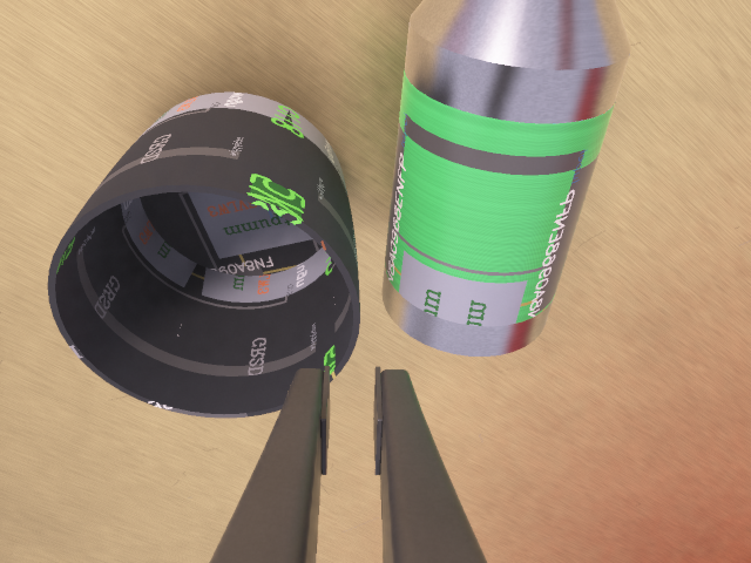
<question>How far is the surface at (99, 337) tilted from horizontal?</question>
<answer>89°</answer>
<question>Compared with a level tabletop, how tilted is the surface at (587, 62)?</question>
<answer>39°</answer>
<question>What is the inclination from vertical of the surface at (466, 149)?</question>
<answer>61°</answer>
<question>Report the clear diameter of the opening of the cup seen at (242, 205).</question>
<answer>9.3 centimetres</answer>
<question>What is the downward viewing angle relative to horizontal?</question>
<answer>52°</answer>
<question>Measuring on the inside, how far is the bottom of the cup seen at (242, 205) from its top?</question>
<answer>7.5 centimetres</answer>
